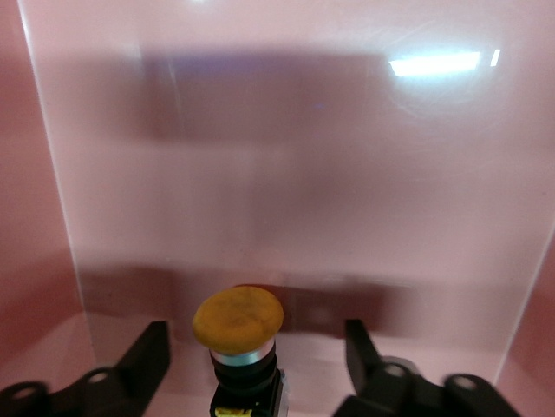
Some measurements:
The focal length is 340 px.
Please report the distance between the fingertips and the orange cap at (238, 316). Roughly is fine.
2 centimeters

